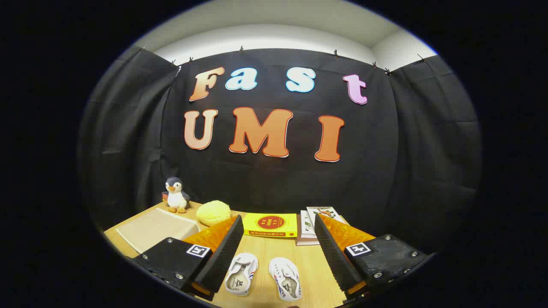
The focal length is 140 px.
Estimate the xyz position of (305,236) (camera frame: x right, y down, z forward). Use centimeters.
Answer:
(11.0, 36.1, 48.3)

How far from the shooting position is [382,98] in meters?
0.727

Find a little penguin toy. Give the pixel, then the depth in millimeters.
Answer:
[177,195], 590 millimeters

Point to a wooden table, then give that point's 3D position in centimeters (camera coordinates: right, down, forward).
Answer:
(265, 256), at (-4.9, 40.8, 39.5)

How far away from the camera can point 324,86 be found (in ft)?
2.497

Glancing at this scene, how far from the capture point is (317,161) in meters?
0.802

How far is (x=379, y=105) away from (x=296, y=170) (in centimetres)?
81.5

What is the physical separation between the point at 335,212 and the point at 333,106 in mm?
706

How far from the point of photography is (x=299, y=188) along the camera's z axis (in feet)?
2.665

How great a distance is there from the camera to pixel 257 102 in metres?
0.790

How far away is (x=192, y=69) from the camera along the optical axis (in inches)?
32.19

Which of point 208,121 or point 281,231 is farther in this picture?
point 208,121

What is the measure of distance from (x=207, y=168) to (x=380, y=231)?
4.839 feet

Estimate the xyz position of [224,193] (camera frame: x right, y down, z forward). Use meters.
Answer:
(-0.363, 0.256, 0.858)

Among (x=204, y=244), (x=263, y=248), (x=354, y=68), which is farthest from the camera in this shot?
(x=354, y=68)

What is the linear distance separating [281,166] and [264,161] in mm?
101

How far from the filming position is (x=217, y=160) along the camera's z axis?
2.782 ft

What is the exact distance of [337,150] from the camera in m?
0.796

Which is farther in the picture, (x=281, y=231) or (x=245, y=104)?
(x=245, y=104)

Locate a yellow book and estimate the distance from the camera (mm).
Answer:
(270,224), 555 mm
